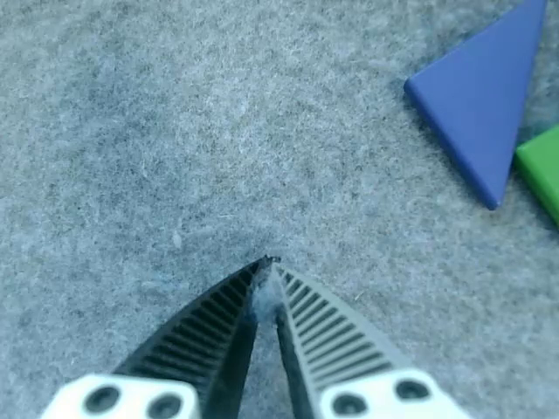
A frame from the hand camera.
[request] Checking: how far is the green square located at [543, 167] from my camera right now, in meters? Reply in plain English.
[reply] Looking through the camera, the green square located at [543, 167] is about 0.105 meters away.
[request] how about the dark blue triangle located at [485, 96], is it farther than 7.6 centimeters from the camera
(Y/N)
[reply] Y.
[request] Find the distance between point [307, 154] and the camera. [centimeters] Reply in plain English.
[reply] Point [307, 154] has a depth from the camera of 13.1 centimeters.
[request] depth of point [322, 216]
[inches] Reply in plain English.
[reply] In camera coordinates, point [322, 216] has a depth of 5.0 inches.
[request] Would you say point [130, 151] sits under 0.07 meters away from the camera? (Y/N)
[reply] N.
